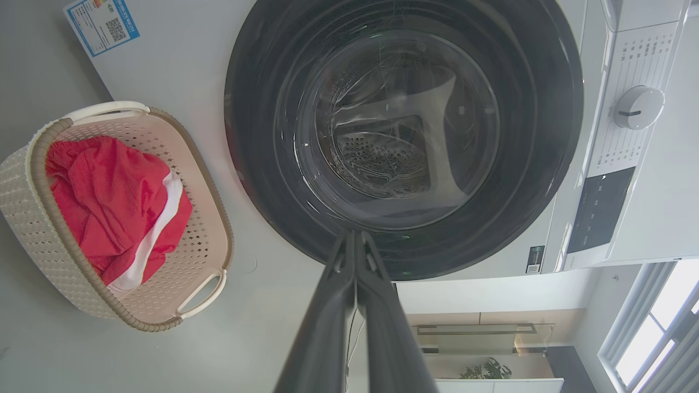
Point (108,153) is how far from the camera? 30.8 cm.
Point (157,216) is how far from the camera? 33.2 cm.
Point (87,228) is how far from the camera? 29.3 cm.
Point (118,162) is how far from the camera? 30.5 cm.
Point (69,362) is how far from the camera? 35.0 cm.
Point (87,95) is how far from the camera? 33.3 cm.
